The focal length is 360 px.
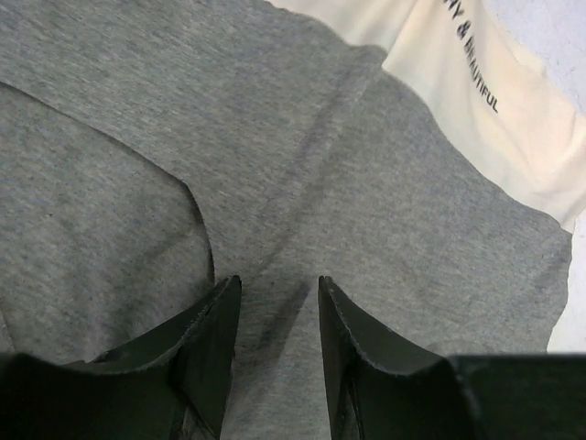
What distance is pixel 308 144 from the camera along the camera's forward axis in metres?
0.15

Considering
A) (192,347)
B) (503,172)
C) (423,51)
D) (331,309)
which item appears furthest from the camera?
(503,172)

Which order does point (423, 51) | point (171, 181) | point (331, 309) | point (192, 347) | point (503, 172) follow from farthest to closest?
point (503, 172) > point (423, 51) > point (171, 181) > point (331, 309) > point (192, 347)

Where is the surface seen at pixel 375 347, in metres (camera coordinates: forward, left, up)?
(0.078, -0.017, -0.027)

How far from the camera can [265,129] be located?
14.3 centimetres

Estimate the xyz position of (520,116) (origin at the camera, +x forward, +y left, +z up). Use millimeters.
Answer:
(202, -127, 61)

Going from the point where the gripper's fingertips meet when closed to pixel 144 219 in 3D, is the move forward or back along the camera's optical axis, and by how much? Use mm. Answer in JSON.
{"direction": "back", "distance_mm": 19}

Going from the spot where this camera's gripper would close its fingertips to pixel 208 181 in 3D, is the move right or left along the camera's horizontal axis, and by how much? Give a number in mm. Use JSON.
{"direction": "left", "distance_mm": 26}

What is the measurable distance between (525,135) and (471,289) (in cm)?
9.6

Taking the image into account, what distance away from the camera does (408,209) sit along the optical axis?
0.551 feet

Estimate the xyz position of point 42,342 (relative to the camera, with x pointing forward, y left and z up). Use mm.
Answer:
(119, 86, -40)

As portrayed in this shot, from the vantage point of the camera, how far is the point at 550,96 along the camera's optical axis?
212 mm

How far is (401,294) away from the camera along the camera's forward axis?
172mm

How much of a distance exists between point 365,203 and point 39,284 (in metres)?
0.13

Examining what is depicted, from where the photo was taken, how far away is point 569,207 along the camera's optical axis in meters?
0.23

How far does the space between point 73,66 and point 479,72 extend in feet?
0.61

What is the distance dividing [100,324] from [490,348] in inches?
7.78

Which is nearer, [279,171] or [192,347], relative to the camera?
[192,347]

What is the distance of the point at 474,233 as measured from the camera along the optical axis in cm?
18.6

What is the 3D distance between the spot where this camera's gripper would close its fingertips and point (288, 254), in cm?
1.2

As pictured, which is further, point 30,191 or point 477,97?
point 477,97

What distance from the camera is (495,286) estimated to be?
19.4cm

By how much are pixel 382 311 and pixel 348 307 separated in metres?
0.07

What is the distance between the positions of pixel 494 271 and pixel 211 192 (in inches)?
6.14

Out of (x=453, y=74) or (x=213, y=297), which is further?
(x=453, y=74)

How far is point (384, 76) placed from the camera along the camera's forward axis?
0.16 metres

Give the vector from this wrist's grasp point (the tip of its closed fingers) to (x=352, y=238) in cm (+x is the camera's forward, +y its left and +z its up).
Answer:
(1.1, -3.2, 1.7)
